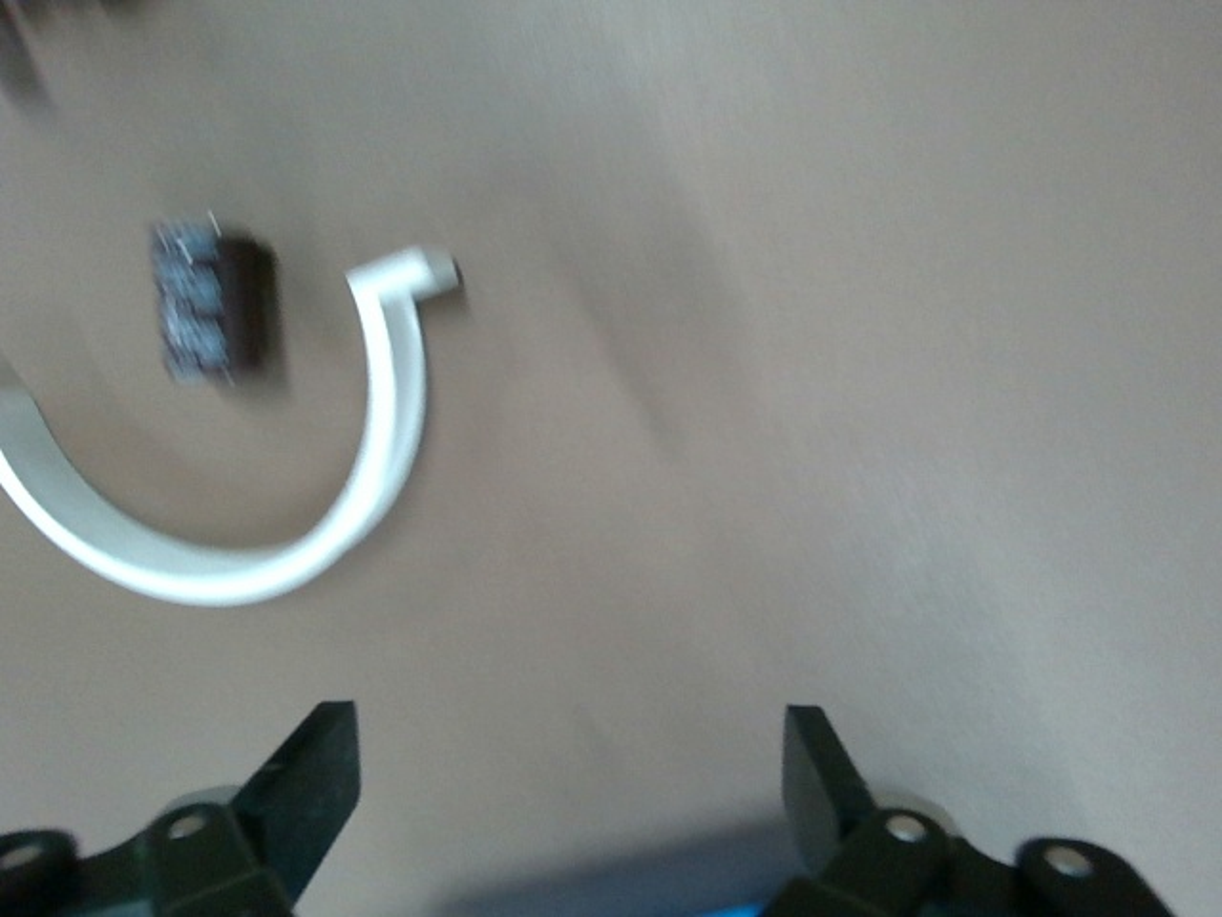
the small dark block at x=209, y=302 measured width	3.6 cm
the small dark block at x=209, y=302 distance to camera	22.8 cm
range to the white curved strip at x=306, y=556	25.2 cm
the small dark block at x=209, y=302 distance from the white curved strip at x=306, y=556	8.7 cm
